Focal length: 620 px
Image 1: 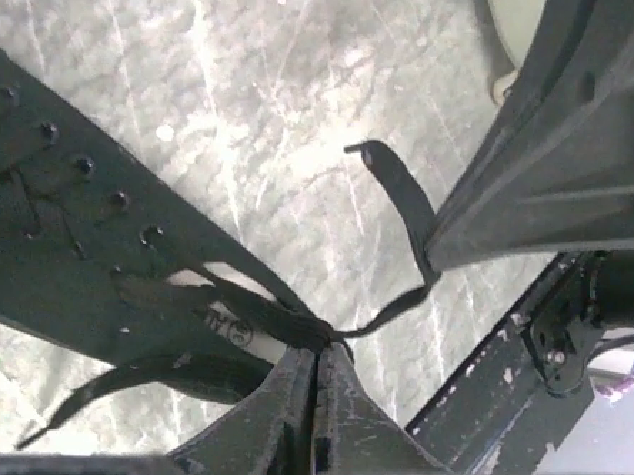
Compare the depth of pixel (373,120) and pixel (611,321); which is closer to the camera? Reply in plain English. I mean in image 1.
Looking at pixel (373,120) and pixel (611,321), what sits nearer the lens is pixel (373,120).
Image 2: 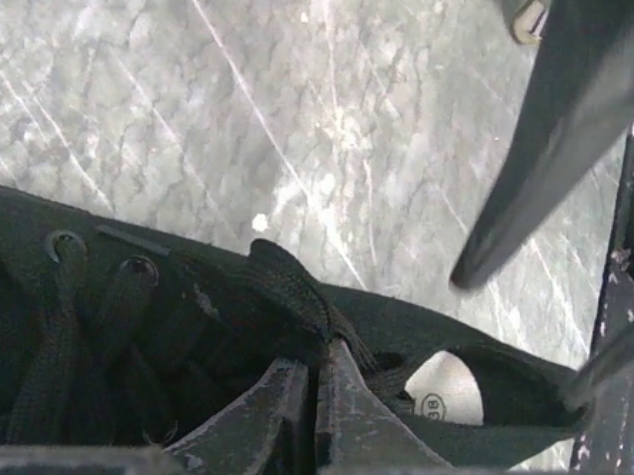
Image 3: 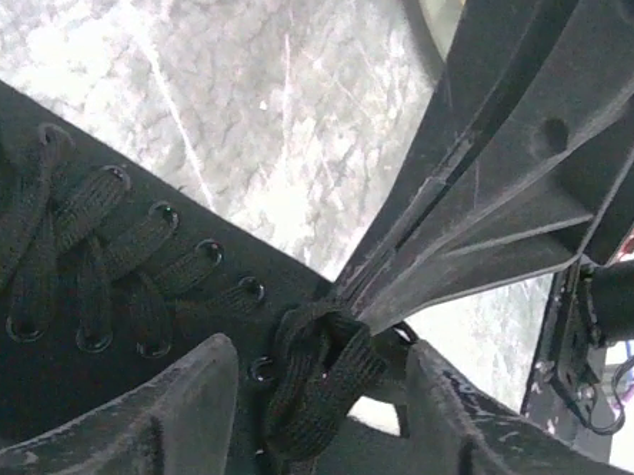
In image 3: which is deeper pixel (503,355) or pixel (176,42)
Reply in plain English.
Of pixel (503,355) and pixel (176,42), the more remote from the camera is pixel (503,355).
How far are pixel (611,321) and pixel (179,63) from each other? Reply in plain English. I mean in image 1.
A string stretched from pixel (611,321) to pixel (179,63) would measure 36.9 cm.
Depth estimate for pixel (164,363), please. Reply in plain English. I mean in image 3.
The picture puts pixel (164,363) at a depth of 16.8 cm.
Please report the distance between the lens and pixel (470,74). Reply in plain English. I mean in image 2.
The z-distance from the camera to pixel (470,74) is 34.2 cm.
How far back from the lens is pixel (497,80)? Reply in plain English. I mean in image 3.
Pixel (497,80) sits 14.6 cm from the camera.
